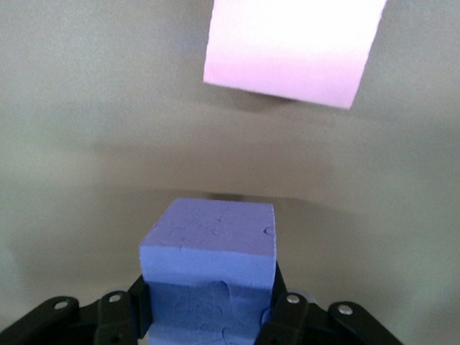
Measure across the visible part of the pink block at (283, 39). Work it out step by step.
Real size ≈ 6.1 cm
Endpoints: (210, 26), (368, 54)
Size in pixels = √((368 - 210)² + (54 - 26)²) = 160 px
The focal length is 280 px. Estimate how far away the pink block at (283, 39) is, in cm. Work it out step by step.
Depth = focal length · real size / size in pixels = 280 · 6.1 / 160 = 10.7 cm
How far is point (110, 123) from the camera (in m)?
0.186
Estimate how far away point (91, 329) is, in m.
0.103
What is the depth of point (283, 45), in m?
0.106
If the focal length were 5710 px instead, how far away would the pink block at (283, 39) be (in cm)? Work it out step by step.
Depth = focal length · real size / size in pixels = 5710 · 6.1 / 160 = 217.7 cm
